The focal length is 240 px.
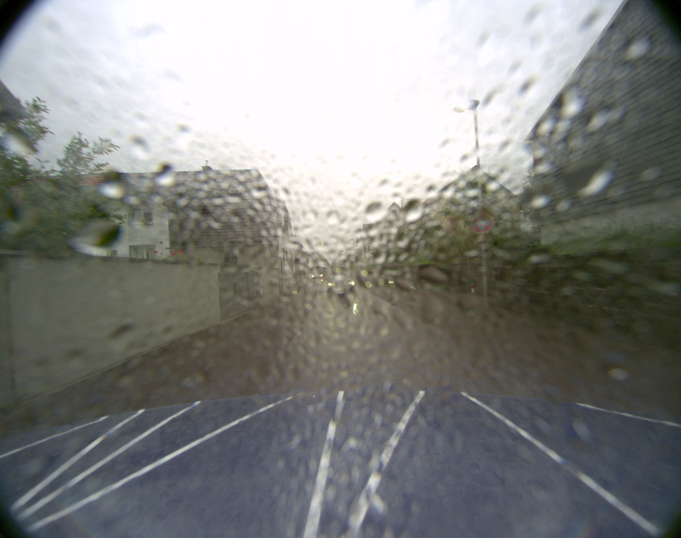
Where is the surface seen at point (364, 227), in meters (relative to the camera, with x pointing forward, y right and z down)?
(40.82, 3.90, -7.47)

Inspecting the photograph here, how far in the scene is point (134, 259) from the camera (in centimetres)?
1264

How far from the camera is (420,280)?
1378 centimetres

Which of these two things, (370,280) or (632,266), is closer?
(632,266)

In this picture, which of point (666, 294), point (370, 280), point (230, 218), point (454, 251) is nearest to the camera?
point (666, 294)

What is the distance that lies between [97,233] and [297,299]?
9807 millimetres

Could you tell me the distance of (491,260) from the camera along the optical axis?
40.3 ft

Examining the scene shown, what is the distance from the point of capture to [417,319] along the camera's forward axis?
7.21 meters

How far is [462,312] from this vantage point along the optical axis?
7.35 metres

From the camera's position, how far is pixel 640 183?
183 inches

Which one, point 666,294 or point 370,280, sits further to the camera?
point 370,280

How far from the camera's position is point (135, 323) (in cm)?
436

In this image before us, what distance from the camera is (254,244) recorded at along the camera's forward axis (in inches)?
560

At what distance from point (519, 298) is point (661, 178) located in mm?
3322

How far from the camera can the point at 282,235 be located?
16024mm

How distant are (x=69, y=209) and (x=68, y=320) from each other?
2.43 metres

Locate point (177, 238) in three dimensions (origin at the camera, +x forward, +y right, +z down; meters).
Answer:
(13.28, -9.11, -1.83)

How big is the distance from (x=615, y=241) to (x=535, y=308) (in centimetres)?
191

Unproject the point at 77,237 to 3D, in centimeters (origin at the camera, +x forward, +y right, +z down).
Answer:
(425, -470, -61)

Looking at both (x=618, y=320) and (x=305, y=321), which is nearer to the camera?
(x=618, y=320)

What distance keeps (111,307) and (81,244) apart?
1424mm

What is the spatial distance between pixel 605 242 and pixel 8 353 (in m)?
9.11

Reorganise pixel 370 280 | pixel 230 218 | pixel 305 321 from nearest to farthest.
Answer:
pixel 305 321 → pixel 230 218 → pixel 370 280
